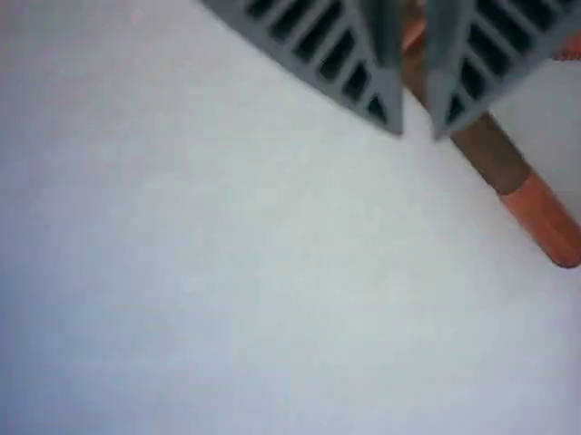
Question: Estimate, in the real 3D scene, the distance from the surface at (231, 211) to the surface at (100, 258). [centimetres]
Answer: 6.4cm

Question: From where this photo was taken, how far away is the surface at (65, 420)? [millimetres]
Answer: 165mm

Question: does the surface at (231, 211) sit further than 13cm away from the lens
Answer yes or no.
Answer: Yes

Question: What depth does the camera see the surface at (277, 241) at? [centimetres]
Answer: 19.0cm

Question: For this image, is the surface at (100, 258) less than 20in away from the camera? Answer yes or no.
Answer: Yes

